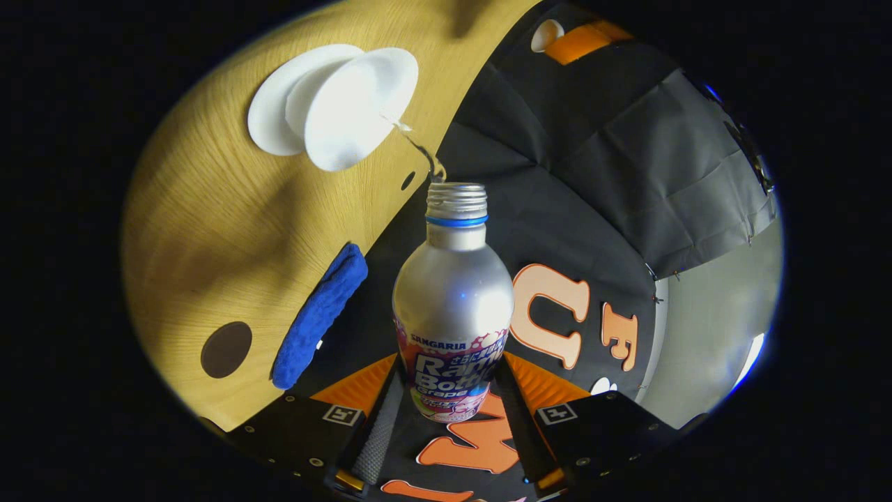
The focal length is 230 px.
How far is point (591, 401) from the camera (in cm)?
6.8
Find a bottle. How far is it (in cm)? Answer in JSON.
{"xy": [453, 293], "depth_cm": 9.1}
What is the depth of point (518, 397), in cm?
9.0
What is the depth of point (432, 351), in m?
0.100
